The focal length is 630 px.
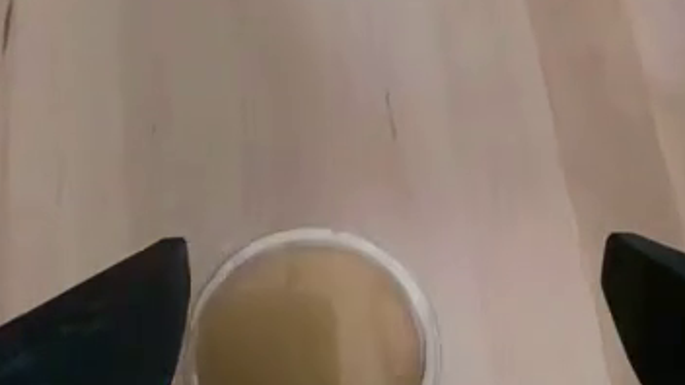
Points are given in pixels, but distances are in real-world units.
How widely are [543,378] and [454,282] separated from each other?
52mm

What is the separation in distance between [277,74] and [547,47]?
12.9cm

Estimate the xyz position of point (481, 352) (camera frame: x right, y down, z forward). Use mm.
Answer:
(56, 65, 261)

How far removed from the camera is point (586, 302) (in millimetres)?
271

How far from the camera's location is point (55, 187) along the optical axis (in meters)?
0.258

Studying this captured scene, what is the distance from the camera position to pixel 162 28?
281 mm

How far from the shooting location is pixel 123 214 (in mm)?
259

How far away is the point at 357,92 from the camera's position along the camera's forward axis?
284 millimetres

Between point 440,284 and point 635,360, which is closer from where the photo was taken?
point 635,360

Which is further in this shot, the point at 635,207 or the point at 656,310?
the point at 635,207

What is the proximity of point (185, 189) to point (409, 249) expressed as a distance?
97mm

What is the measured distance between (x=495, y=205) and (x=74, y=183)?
17.8cm

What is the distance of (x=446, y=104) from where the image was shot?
0.287 metres

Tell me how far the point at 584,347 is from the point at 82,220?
21.2cm

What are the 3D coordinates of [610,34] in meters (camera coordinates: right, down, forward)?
(0.130, -0.077, 0.306)

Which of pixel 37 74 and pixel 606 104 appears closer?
pixel 37 74

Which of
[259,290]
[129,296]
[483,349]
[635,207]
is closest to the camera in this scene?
[129,296]

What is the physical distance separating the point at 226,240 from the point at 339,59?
96 millimetres

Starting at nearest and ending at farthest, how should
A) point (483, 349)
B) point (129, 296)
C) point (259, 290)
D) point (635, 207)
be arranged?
point (129, 296) → point (259, 290) → point (483, 349) → point (635, 207)

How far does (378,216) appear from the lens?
0.270 meters

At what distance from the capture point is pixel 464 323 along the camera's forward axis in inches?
10.36

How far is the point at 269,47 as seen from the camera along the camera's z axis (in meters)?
0.284

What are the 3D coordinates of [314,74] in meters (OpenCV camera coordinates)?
(-0.013, -0.053, 0.283)
